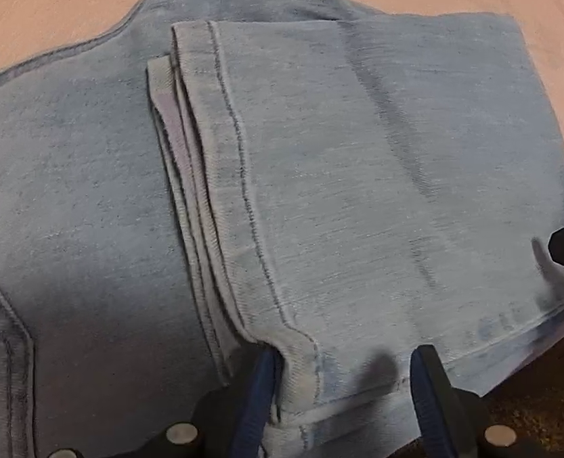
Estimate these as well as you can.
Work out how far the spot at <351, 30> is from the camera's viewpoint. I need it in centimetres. 19.3 centimetres
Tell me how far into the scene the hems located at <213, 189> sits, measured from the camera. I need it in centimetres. 14.8 centimetres
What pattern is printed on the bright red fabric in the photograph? The fabric is not bright red; it is light blue denim with no printed pattern.
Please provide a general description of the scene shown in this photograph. A light blue denim item lies on a pale surface, with part of it folded over in layers so that its stitched edges are visible. Dark gripper fingers reach in from the bottom of the view, close to the folded fabric. A brown, textured area is visible in the lower right corner.
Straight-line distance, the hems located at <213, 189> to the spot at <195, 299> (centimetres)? 3.9 centimetres
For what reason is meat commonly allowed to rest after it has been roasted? Resting allows the juices to redistribute, so that the meat remains moist when it is carved.
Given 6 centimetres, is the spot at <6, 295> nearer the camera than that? no
